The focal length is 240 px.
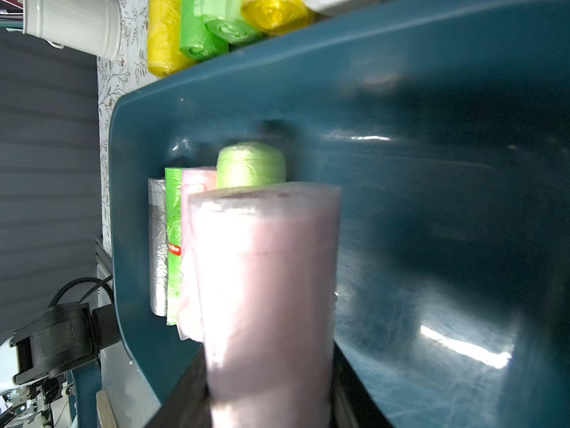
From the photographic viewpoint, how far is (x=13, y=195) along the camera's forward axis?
0.494 metres

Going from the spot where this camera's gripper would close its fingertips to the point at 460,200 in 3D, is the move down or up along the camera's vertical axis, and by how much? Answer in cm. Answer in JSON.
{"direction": "up", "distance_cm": 5.5}

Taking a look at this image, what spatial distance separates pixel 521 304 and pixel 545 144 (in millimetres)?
61

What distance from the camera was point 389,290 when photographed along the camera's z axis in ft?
0.468

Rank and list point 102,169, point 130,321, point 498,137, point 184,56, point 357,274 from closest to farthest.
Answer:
point 498,137
point 357,274
point 184,56
point 130,321
point 102,169

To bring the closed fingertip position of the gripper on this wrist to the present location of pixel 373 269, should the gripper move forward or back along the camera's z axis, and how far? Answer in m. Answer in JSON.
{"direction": "forward", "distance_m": 0.051}

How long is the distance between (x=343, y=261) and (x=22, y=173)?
0.713 m

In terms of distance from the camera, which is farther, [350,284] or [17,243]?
[17,243]

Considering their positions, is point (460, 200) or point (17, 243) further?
point (17, 243)

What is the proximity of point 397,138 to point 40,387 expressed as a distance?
1.656ft

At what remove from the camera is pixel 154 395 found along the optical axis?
217 millimetres

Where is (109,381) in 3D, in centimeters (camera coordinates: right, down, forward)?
(-46.9, 41.4, 61.9)

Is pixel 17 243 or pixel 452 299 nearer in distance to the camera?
pixel 452 299

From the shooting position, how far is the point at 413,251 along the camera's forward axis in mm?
132

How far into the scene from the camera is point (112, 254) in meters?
0.254

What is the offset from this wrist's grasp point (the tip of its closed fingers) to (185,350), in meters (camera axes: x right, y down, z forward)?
(-0.105, 0.090, 0.164)

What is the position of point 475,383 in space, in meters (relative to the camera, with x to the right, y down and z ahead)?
(0.091, 0.076, 0.121)

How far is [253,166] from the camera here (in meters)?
0.151

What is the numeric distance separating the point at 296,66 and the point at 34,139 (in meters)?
0.697

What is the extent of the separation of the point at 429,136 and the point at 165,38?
22.8cm

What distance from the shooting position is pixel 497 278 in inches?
4.40

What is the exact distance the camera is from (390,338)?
0.474ft

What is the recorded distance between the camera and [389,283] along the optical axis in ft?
0.465

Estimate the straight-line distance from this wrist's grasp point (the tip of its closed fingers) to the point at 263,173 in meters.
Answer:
0.093

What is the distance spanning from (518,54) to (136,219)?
0.307m

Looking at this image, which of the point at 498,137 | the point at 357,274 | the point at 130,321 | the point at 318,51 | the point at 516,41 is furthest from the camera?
the point at 130,321

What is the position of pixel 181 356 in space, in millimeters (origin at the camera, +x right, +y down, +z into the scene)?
(-112, 143, 254)
